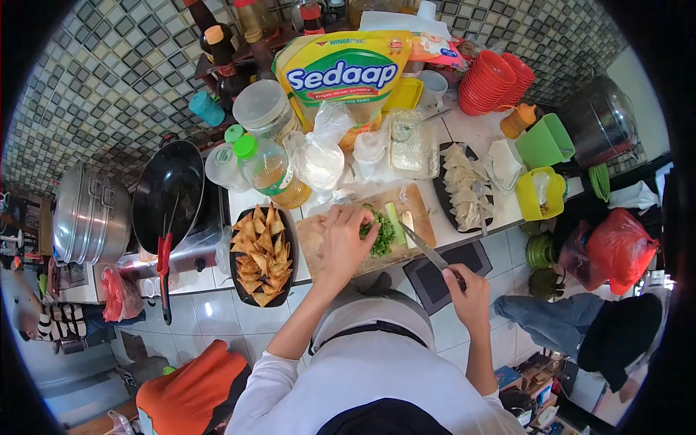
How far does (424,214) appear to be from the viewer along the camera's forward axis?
40.8 centimetres

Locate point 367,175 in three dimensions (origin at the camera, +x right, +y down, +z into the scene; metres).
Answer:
(0.062, -0.106, 0.479)

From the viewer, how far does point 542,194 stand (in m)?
0.369

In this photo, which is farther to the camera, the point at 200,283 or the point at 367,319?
the point at 200,283

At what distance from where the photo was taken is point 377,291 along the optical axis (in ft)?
4.122

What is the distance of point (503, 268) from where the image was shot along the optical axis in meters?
1.308

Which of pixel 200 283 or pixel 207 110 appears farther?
pixel 200 283

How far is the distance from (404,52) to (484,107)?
33.7cm

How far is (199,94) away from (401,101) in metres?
0.447

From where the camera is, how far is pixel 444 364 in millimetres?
240

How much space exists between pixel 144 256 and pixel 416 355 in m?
0.893

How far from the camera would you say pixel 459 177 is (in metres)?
0.451

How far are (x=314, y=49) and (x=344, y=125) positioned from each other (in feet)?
0.409

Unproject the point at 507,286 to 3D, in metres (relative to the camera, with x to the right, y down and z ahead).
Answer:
(1.256, 0.466, 1.268)

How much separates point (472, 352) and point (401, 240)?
25.1cm

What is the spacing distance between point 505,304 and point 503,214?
119.8 cm

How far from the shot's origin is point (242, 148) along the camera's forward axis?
0.257 metres

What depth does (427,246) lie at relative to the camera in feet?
1.152

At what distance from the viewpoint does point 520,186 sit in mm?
426

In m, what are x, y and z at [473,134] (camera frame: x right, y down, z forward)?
(0.367, -0.244, 0.494)

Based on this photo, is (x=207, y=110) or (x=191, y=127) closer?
(x=207, y=110)
